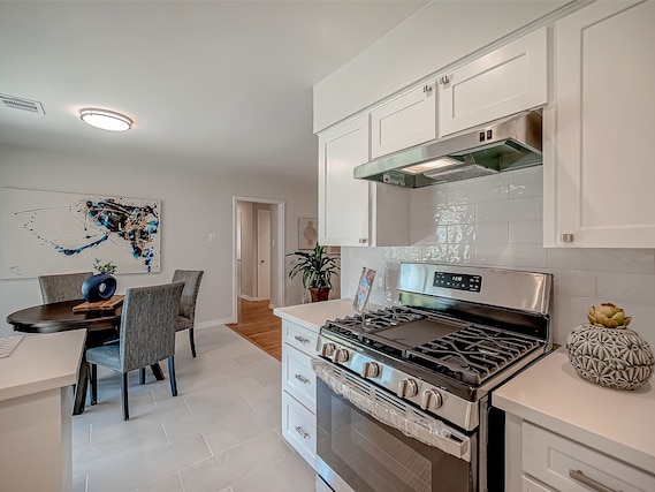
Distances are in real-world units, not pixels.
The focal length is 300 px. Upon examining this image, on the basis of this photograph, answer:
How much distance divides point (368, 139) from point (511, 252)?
0.95 metres

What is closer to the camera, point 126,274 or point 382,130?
point 382,130

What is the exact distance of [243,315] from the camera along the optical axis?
18.1ft

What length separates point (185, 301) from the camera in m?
3.38

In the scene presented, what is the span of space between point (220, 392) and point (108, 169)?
3.25 metres

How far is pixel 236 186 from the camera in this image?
4945 millimetres

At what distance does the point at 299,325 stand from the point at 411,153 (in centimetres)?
108

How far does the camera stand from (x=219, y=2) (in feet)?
4.52

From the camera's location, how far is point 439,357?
40.5 inches

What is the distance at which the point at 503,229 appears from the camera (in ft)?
4.63

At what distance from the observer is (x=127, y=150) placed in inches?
142

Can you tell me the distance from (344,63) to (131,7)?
42.6 inches

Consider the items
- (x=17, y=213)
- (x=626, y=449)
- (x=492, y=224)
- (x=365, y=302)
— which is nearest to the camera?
(x=626, y=449)

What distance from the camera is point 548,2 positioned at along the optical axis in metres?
1.00

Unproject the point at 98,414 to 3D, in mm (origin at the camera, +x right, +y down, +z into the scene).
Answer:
(-1750, 1289, 2369)

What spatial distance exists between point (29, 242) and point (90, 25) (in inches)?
124

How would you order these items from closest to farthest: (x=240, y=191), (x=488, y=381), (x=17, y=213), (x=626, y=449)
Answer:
(x=626, y=449) → (x=488, y=381) → (x=17, y=213) → (x=240, y=191)

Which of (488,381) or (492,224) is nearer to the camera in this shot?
(488,381)

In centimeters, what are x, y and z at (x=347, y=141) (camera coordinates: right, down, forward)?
(12, -65, 183)

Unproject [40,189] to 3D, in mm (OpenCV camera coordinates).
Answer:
(-3314, -654, 3615)

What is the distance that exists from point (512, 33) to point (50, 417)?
2032 mm

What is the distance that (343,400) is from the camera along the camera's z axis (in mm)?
1279
